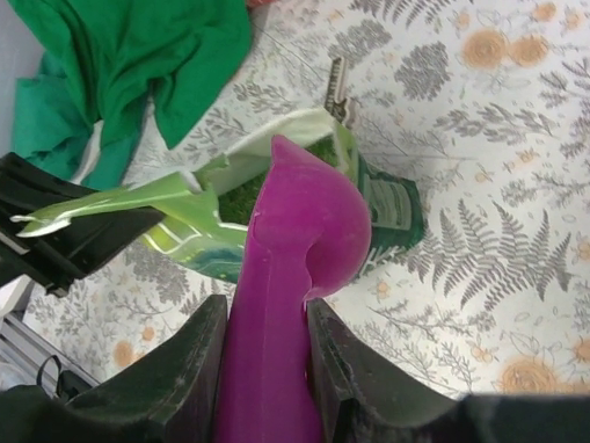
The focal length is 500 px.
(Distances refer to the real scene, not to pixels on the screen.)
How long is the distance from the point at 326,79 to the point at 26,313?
62.2 centimetres

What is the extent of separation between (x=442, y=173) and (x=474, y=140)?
42mm

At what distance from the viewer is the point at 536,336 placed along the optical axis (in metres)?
0.428

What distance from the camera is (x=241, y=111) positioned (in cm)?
64.5

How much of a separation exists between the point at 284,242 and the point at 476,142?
0.379 m

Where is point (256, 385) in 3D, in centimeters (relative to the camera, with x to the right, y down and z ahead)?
(-0.9, 3.8, 11.3)

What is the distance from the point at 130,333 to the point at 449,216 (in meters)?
0.449

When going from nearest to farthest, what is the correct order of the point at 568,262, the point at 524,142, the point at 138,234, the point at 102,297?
the point at 138,234, the point at 568,262, the point at 524,142, the point at 102,297

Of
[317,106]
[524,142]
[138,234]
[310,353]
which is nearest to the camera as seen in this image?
[310,353]

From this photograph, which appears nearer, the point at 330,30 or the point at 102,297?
the point at 330,30

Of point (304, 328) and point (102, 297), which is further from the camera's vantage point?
point (102, 297)

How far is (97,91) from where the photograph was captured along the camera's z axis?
0.710 m

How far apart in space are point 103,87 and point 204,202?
1.587 ft

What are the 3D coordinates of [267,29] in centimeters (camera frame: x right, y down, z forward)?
(-3.7, -24.5, 65.0)

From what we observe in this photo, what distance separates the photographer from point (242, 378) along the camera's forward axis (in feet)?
0.377

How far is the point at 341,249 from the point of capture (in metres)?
0.175

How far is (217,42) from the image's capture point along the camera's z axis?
0.672 meters

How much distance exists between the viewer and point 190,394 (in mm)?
74

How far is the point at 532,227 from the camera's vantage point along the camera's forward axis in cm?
44.7

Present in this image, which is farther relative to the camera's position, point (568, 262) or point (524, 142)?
point (524, 142)

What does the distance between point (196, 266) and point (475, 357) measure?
26.0cm

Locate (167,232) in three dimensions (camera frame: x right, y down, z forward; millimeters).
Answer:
(-101, 9, 392)

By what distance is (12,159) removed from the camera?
35.8cm
